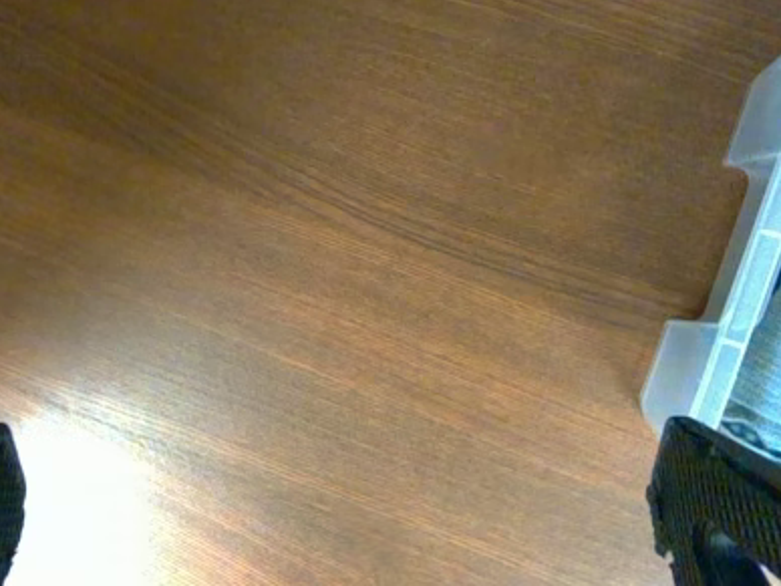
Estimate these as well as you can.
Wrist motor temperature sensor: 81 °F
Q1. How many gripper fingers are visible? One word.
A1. Two

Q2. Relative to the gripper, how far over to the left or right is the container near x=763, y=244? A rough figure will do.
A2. right: 8 inches

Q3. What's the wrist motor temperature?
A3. 81 °F

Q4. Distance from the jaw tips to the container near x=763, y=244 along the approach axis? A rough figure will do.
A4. 8 inches

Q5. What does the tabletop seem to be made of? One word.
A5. Wood

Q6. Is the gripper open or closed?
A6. The gripper is open.

